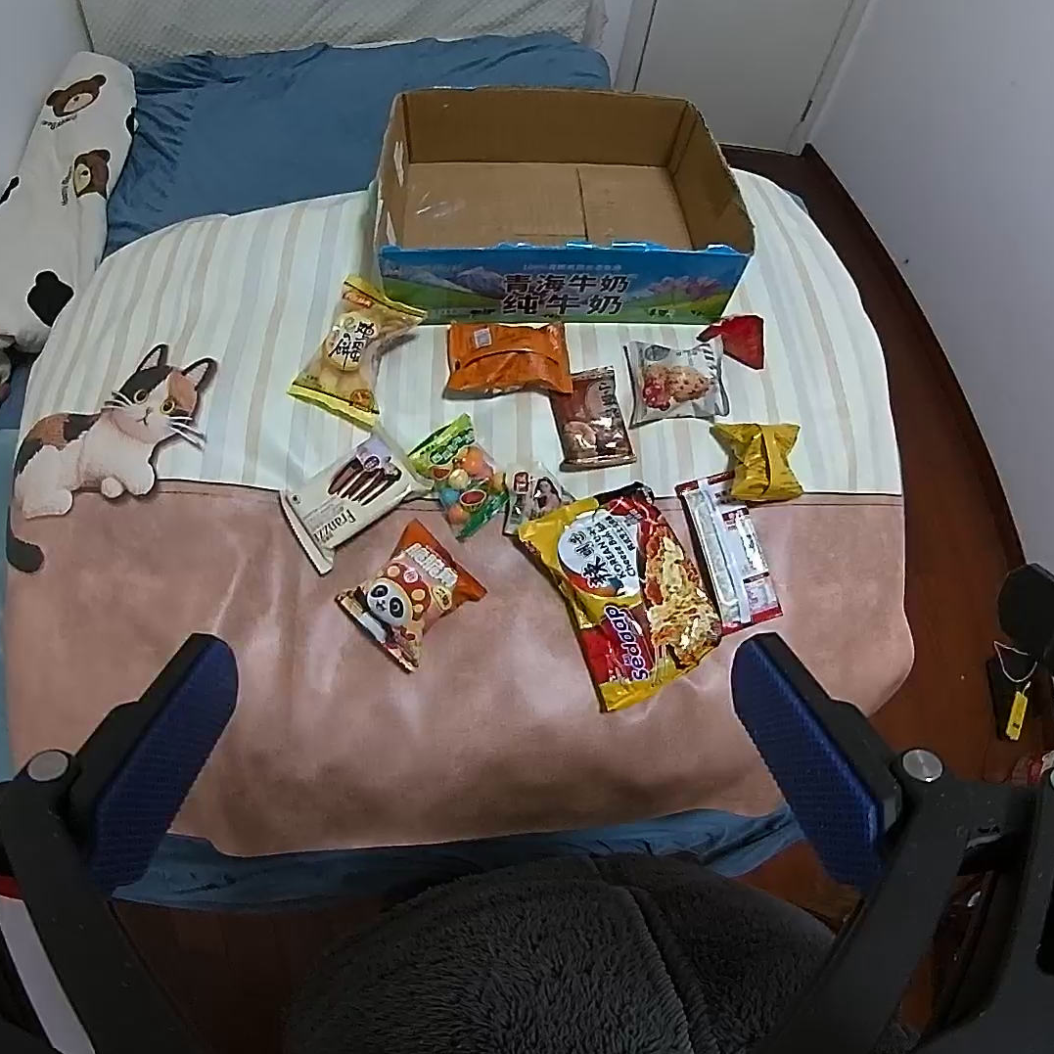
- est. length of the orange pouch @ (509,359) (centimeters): 10.3
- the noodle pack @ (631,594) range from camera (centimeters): 41.3
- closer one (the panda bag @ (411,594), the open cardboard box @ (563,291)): panda bag
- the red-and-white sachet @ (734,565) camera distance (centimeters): 43.6
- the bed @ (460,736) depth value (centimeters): 39.8
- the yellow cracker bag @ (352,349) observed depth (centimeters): 48.2
